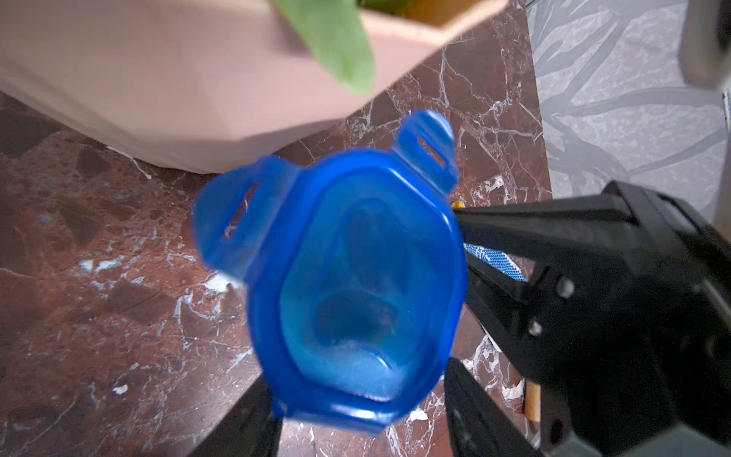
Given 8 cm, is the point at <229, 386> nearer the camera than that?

no

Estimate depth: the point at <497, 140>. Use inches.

about 15.7 in

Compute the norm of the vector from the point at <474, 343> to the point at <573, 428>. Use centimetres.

about 28.1 cm

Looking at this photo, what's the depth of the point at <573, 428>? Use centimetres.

about 8.2 cm

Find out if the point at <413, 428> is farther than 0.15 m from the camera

yes

